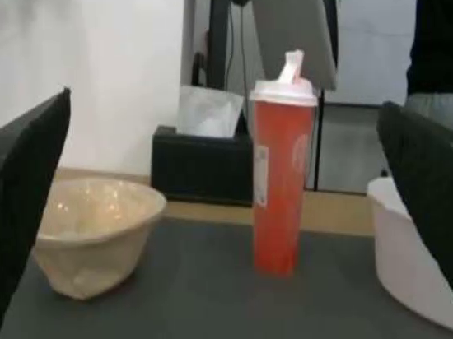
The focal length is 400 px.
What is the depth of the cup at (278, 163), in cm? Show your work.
Physical span: about 6.6 cm
Opposite edges: (253, 164), (306, 163)
Span in the image = sqrt((306 - 253)^2 + (164 - 163)^2) = 53 px
Distance = focal length * physical span / span in the image = 400 * 6.6 / 53 = 49.8 cm
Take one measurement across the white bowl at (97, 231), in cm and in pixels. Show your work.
Physical span: about 15.6 cm
Opposite edges: (79, 298), (112, 179)
Span in the image = sqrt((112 - 79)^2 + (298 - 179)^2) = 123 px
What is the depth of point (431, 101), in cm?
117.0
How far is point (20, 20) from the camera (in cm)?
91.7
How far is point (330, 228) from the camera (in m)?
0.674
